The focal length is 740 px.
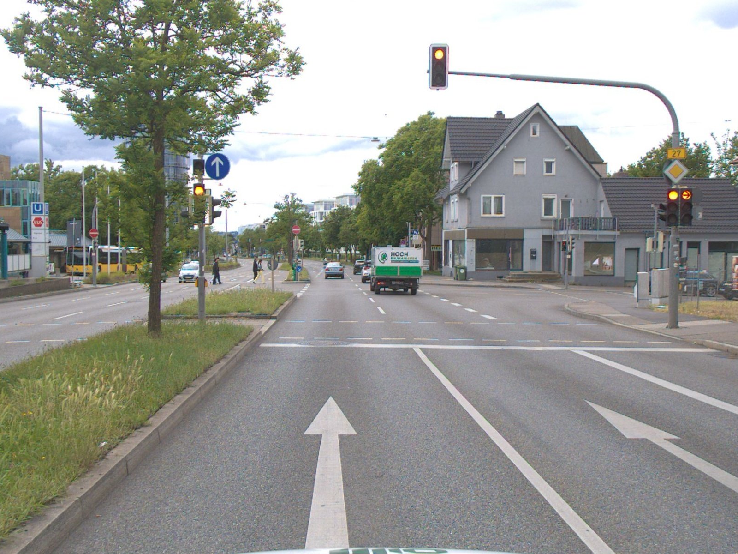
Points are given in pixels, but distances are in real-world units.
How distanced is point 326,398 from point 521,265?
4657 cm

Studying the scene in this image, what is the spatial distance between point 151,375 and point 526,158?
48.5 m

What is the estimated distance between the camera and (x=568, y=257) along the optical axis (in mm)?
47089

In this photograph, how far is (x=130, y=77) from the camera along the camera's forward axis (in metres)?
9.96

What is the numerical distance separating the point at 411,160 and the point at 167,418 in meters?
64.2

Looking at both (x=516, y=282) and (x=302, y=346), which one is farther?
(x=516, y=282)

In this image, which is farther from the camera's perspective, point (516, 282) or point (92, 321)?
point (516, 282)

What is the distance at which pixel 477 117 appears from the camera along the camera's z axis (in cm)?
5870

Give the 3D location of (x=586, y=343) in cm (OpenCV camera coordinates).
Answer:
(438, 128, 1513)

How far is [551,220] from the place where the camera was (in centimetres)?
5380

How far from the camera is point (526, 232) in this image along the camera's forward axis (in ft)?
176

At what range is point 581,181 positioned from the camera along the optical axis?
5378cm

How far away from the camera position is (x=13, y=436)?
545cm

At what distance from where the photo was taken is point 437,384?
9771 mm

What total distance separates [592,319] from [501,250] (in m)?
39.3

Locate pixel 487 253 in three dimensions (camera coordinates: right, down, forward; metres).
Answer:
(10.22, -1.93, 64.68)

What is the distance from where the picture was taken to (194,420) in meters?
7.42

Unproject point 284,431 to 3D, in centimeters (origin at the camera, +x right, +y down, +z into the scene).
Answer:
(-80, 139, 702)

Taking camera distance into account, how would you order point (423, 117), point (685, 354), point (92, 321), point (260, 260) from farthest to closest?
point (423, 117) → point (260, 260) → point (92, 321) → point (685, 354)

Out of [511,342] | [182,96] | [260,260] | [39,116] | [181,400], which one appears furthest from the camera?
[260,260]

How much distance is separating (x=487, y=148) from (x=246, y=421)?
5142cm

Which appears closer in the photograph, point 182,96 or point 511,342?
point 182,96

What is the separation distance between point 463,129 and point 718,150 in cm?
2644
